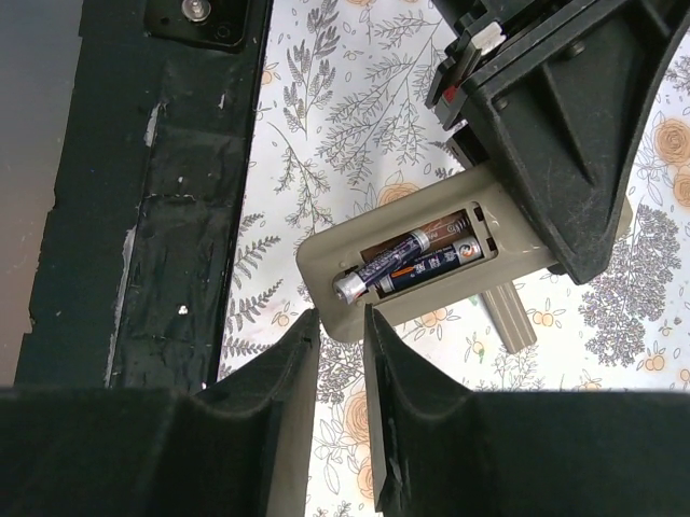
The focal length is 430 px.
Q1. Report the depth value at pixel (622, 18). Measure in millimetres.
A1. That's 139 mm.

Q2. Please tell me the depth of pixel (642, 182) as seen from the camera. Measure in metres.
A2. It's about 0.334 m away.

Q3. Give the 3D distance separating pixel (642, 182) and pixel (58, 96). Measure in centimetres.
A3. I'd say 43.7 cm.

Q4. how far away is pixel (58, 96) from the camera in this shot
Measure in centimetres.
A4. About 28.5 cm from the camera.

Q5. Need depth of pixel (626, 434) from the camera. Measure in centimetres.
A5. Maybe 3.2 cm.

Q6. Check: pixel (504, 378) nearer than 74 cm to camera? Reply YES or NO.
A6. YES

